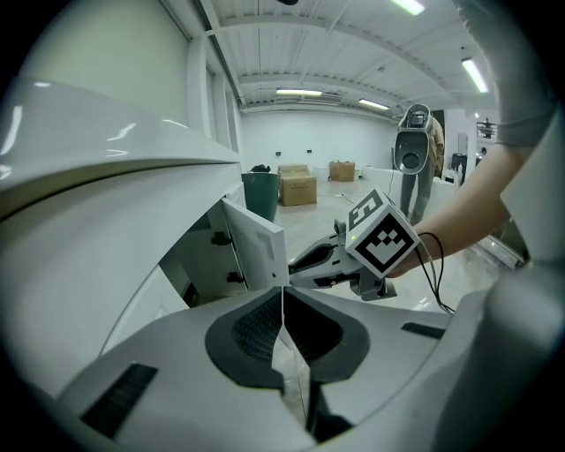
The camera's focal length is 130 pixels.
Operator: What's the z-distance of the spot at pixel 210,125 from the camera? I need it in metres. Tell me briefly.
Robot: About 1.6 m.
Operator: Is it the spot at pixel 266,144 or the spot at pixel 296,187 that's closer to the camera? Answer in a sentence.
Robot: The spot at pixel 296,187 sits closer.
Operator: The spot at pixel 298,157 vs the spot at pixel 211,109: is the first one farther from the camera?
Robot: yes
